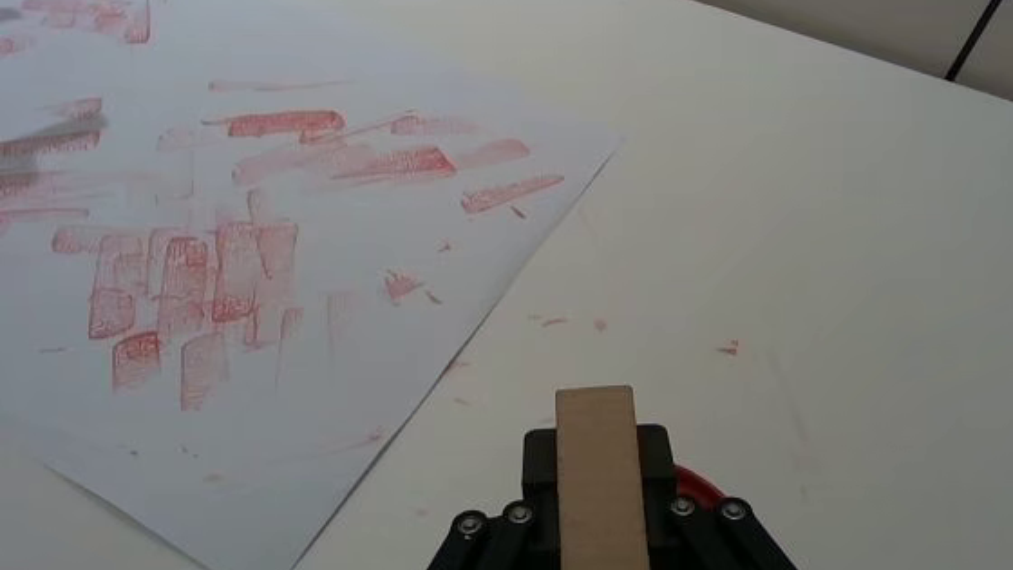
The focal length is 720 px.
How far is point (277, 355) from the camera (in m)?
0.215
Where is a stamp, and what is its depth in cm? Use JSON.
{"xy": [597, 491], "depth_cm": 14.4}
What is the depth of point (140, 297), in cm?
22.2
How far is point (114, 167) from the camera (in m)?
0.255
